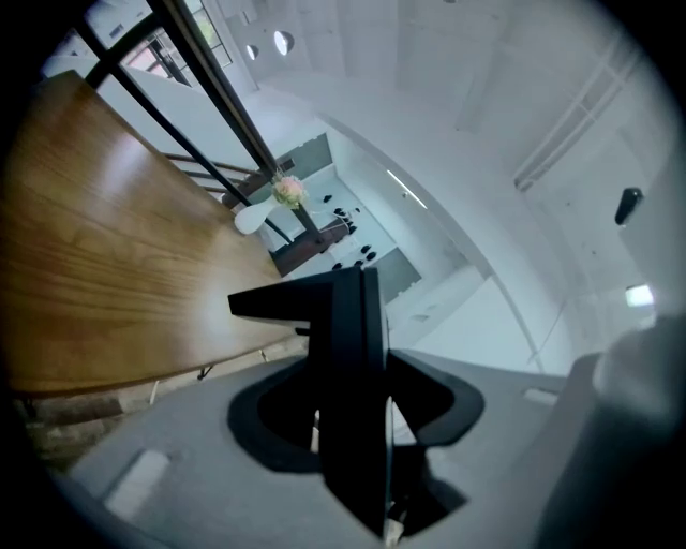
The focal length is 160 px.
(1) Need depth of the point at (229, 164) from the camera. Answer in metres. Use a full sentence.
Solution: The point at (229, 164) has a depth from the camera of 1.69 metres.
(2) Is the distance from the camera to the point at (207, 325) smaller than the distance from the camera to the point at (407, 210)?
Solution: yes
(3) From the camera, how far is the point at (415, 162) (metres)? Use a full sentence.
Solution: Looking through the camera, the point at (415, 162) is about 1.90 metres away.
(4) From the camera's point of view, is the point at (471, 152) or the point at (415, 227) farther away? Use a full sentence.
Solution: Of the point at (415, 227) and the point at (471, 152), the one sitting further away is the point at (415, 227).
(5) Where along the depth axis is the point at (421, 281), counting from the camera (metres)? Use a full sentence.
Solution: The point at (421, 281) lies at roughly 4.22 metres from the camera.
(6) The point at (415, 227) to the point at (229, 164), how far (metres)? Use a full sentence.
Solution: The estimated distance from the point at (229, 164) to the point at (415, 227) is 4.27 metres.
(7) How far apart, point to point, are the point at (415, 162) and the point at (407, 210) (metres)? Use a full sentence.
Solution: Measured in 3D, the distance from the point at (415, 162) to the point at (407, 210) is 2.34 metres.
